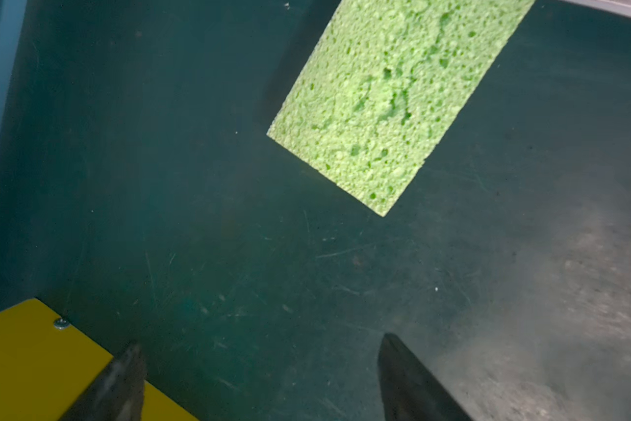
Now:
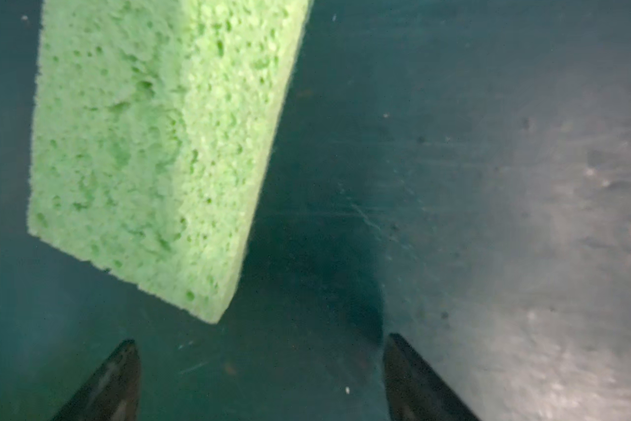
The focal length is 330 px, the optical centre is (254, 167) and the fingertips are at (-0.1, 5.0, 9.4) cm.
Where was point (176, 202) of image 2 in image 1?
[386, 139]
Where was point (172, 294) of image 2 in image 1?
[360, 193]
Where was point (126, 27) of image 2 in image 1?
[389, 36]
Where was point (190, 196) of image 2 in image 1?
[397, 137]
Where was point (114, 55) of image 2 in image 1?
[375, 48]
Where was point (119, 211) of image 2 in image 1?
[343, 136]
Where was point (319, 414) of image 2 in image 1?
[410, 301]
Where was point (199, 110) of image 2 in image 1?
[420, 92]
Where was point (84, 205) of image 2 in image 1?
[318, 127]
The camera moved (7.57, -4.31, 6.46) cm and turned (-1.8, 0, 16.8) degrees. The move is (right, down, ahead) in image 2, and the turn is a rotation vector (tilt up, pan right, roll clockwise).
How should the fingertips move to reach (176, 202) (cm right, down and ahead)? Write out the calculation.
Match in image 1: (386, 139)
Lens distortion: small
Without the rotation = (386, 139) rotated by (1.8, 0, -16.8) degrees = (371, 91)
Disparity in x = 371 - 176 = 195 px
Pixels from centre = 371 - 254 = 117 px
Depth = (focal length * move right - pixels from centre * move ahead) / disparity = (330 * 7.57 - 117 * 6.46) / 195 = (2498.1 - 755.82) / 195 = 1742.28 / 195 = 8.9 cm
Right of the camera = (x - centre x) * depth / focal length = (176 - 254) * 8.9 / 330 = -2.1 cm
Down from the camera = (y - centre y) * depth / focal length = (202 - 167) * 8.9 / 330 = 0.9 cm
From the fingertips = (right, down, depth) - fingertips = (-2.1, 0.9, 8.9) - (-0.1, 5.0, 9.4) = (-2.0, -4.1, -0.5) cm
Would closing now pinch that exact spot? no
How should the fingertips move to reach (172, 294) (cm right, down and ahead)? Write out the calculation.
Match in image 1: (360, 193)
Lens distortion: small
Without the rotation = (360, 193) rotated by (1.8, 0, -16.8) degrees = (361, 151)
Disparity in x = 361 - 172 = 189 px
Pixels from centre = 361 - 254 = 107 px
Depth = (focal length * move right - pixels from centre * move ahead) / disparity = (330 * 7.57 - 107 * 6.46) / 189 = (2498.1 - 691.22) / 189 = 1806.88 / 189 = 9.6 cm
Right of the camera ~ -2.4 cm
Down from the camera ~ 3.5 cm
From the fingertips = (right, down, depth) - fingertips = (-2.4, 3.5, 9.6) - (-0.1, 5.0, 9.4) = (-2.3, -1.5, 0.2) cm
Would closing now pinch that exact spot? maybe
